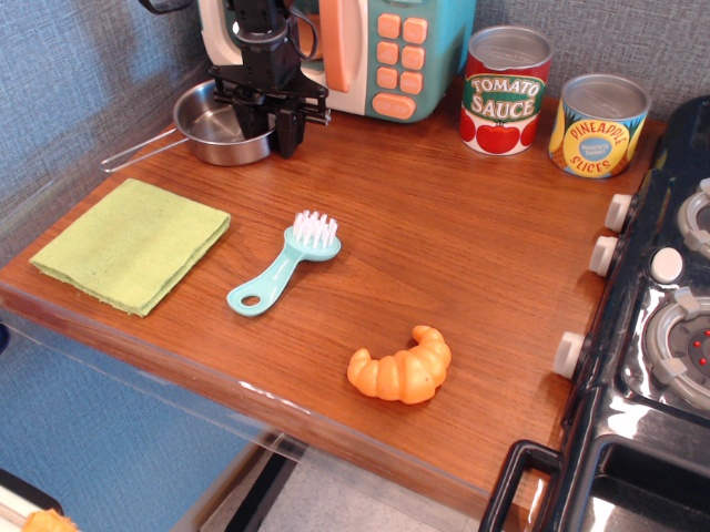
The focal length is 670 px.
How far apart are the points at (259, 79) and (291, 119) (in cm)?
3.8
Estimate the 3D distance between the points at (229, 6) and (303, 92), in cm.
8.0
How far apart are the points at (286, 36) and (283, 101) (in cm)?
5.2
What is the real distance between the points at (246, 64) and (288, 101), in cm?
4.2
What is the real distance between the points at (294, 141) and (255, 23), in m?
0.097
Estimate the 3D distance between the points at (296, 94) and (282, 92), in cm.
1.1
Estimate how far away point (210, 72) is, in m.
0.536
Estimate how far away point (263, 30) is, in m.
0.485
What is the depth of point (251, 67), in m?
0.510
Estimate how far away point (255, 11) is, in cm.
47.6
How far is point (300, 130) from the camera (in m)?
0.561
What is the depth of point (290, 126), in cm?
53.1
